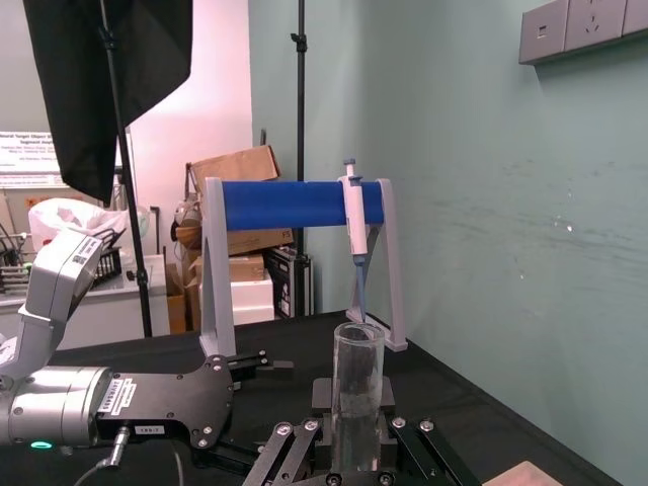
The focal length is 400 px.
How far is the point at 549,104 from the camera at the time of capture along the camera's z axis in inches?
28.00

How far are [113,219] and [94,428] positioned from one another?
109.9cm

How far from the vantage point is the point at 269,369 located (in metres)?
0.357

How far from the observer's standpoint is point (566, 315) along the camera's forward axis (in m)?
0.717

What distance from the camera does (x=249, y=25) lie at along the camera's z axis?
7.912 ft

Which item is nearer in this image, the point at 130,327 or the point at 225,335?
the point at 225,335

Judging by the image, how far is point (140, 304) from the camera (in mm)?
1054

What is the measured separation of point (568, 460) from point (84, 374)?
0.471 m

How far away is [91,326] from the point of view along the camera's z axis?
3.635ft

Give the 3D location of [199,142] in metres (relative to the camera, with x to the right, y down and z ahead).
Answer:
(-0.802, -0.671, 2.489)

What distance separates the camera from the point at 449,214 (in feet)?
3.190

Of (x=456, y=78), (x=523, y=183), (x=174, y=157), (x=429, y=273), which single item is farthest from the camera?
(x=174, y=157)

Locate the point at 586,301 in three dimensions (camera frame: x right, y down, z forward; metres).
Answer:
(0.445, 0.089, 0.680)

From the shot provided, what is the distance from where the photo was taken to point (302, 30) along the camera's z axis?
100.1 cm

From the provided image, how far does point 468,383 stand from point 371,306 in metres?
0.778

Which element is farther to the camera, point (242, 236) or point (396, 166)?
point (242, 236)

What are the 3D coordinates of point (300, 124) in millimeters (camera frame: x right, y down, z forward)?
(-75, -337, 1069)

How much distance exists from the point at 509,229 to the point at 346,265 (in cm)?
76.3

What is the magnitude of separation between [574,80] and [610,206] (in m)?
0.222

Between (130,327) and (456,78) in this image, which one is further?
(130,327)

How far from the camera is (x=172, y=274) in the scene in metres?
2.353

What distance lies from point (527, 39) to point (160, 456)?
0.842 m

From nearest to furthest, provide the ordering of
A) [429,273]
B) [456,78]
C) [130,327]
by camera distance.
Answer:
1. [456,78]
2. [429,273]
3. [130,327]
